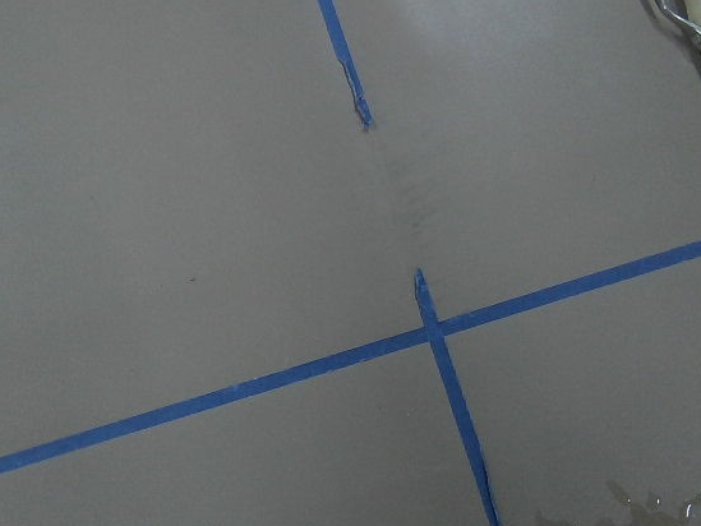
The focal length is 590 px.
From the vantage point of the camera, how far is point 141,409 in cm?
38.9

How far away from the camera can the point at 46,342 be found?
40.0 cm

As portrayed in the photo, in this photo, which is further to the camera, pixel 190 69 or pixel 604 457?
pixel 190 69

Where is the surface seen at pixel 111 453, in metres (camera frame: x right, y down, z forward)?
(-0.155, 0.124, 0.385)

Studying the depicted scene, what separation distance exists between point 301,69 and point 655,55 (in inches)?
9.76

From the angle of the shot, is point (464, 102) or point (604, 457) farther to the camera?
point (464, 102)

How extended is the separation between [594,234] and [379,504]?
0.223 m

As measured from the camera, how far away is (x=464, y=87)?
0.416 m

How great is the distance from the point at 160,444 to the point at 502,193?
0.280 meters

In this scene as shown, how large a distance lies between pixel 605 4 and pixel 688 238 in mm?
176

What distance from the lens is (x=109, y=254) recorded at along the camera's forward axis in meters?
0.407

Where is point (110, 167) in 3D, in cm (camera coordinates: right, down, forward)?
(-16.9, -6.7, 41.7)

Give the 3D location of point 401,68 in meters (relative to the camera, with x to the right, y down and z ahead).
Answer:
(0.036, -0.138, 0.420)

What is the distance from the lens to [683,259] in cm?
38.9

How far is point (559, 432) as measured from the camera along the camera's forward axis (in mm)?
375

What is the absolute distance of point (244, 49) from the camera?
428 millimetres

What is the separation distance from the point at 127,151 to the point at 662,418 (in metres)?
0.397

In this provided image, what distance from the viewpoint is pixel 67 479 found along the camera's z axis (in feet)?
1.259

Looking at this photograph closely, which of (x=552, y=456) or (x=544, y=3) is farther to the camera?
(x=544, y=3)

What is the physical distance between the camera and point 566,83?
0.413 meters

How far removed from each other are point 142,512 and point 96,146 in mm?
250
